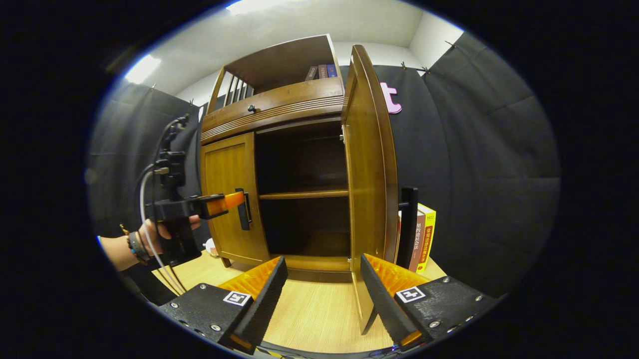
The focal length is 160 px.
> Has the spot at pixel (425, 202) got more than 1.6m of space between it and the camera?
No
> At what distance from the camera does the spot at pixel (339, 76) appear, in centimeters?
38.1cm
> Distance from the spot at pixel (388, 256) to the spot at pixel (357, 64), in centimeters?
20.9cm
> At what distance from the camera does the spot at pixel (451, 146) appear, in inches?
27.8in
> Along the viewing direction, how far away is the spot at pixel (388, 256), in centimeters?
11.1cm
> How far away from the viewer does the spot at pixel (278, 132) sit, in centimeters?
45.9cm
